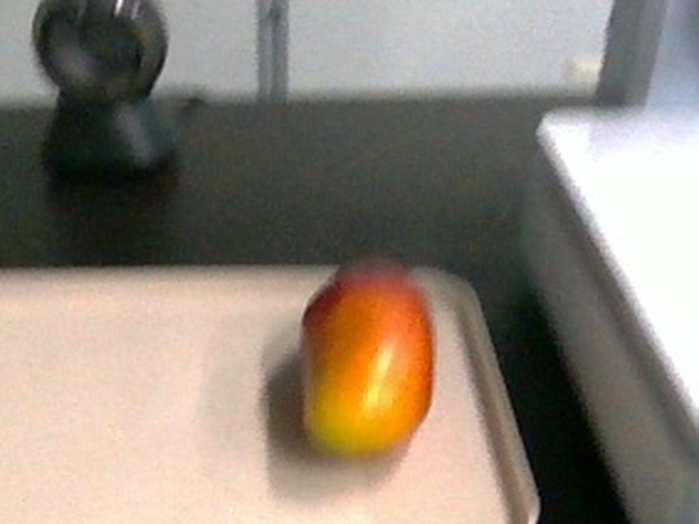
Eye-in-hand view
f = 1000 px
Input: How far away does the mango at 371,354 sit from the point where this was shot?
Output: Approximately 42.8 cm
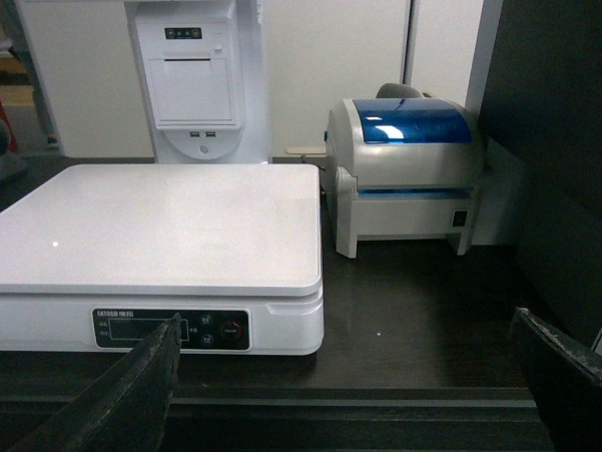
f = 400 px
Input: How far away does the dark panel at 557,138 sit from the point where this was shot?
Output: Approximately 32.0 cm
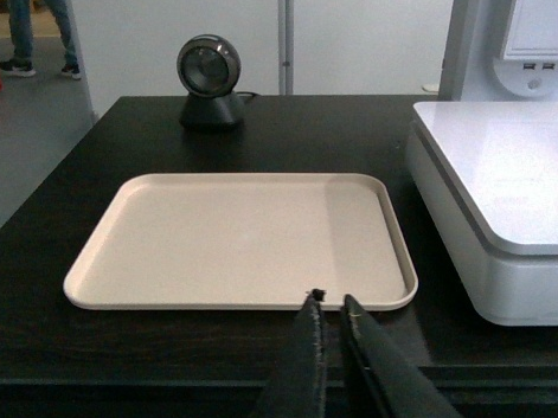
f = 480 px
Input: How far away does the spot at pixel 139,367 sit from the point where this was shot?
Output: Approximately 35.3 cm
